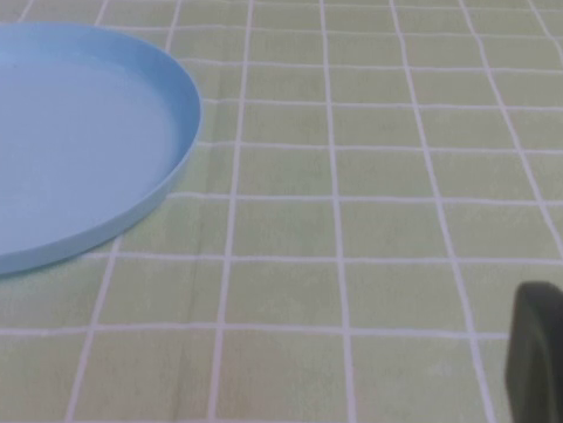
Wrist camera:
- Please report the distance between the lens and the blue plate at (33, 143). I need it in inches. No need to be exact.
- 14in.
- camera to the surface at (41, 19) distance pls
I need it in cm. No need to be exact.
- 46cm.
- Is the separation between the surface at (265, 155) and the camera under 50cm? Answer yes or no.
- Yes.
